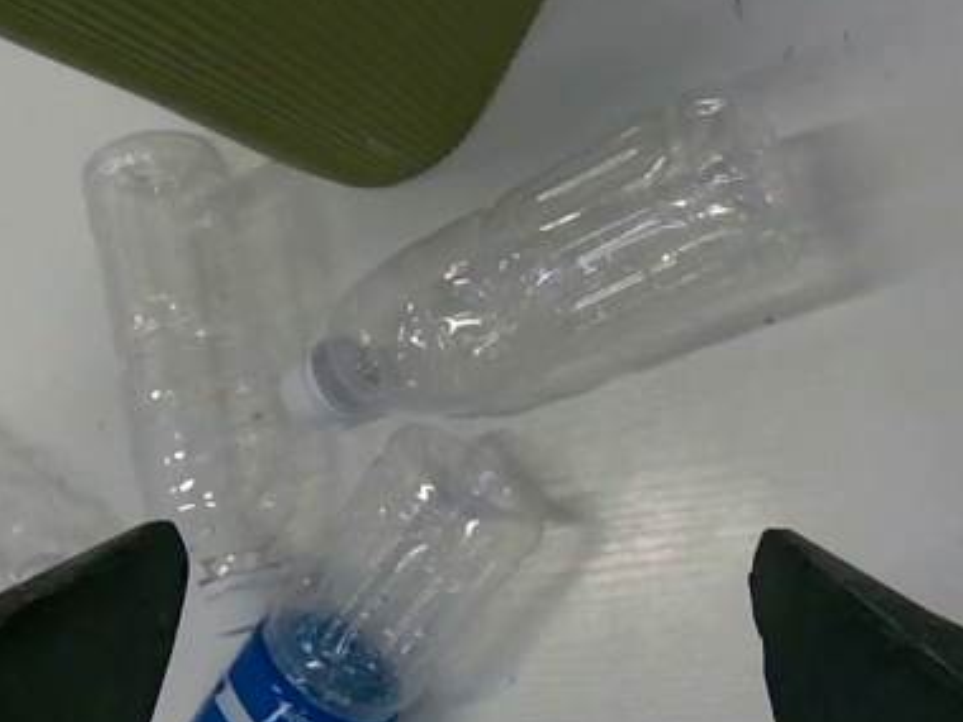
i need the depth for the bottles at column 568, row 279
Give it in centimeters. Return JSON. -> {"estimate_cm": 32.0}
